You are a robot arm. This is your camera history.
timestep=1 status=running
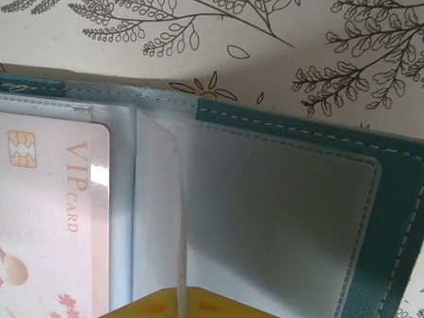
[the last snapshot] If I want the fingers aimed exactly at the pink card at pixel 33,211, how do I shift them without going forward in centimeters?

Left by 4.7 cm; up by 0.8 cm.

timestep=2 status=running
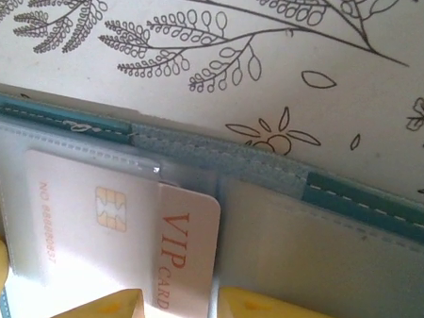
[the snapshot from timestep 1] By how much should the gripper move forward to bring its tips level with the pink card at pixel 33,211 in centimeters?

Roughly 3.2 cm.

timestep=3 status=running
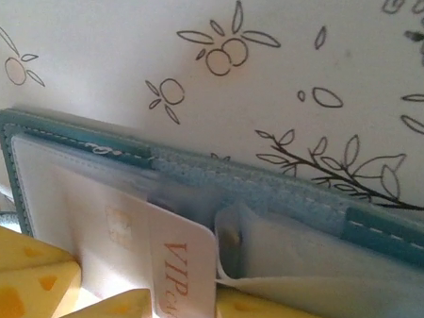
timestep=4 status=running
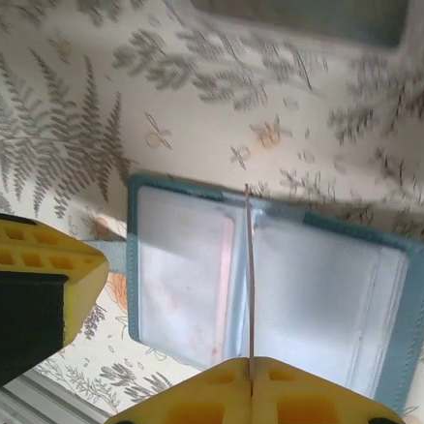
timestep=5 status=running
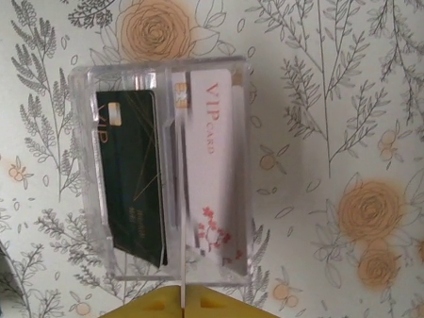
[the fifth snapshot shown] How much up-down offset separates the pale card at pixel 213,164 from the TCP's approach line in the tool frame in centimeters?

Up by 0.2 cm.

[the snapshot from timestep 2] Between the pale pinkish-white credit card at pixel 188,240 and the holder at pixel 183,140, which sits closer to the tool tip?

The pale pinkish-white credit card.

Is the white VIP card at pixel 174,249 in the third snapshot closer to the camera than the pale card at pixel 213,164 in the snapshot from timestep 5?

Yes.

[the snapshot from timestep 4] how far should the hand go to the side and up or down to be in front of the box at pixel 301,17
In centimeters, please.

Right by 2.2 cm; up by 8.6 cm.

